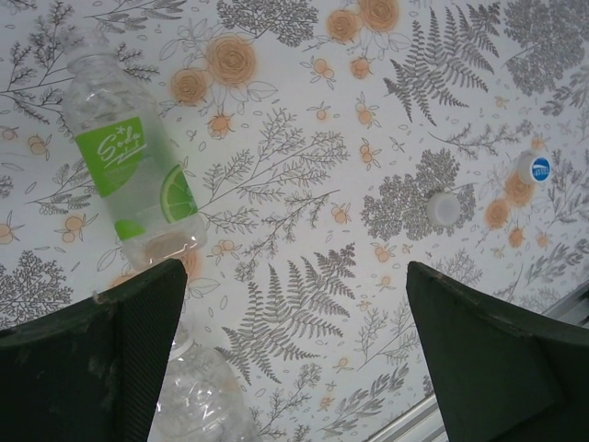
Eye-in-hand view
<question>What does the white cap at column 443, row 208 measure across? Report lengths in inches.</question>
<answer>1.4in</answer>
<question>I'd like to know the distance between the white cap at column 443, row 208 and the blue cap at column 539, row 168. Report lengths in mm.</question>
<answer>124mm</answer>
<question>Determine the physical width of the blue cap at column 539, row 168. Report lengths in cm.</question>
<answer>3.5cm</answer>
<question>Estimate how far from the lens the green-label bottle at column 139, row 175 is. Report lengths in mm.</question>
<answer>231mm</answer>
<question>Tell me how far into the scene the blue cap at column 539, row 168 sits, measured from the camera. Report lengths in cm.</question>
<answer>37.6cm</answer>
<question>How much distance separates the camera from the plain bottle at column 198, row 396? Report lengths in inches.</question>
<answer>12.3in</answer>
